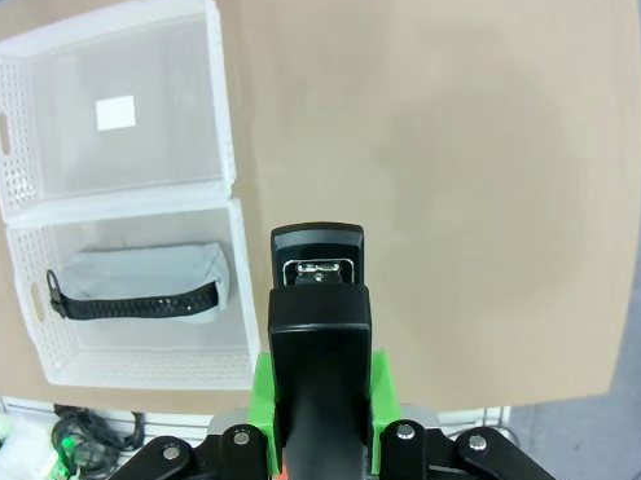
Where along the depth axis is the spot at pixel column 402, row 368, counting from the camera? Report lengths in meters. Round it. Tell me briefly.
It's roughly 0.57 m from the lens.

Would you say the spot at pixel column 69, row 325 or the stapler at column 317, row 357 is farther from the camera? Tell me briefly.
The spot at pixel column 69, row 325 is farther.

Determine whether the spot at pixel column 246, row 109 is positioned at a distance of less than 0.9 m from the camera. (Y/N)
Y

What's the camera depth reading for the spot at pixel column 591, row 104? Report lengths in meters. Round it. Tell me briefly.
About 0.46 m from the camera.

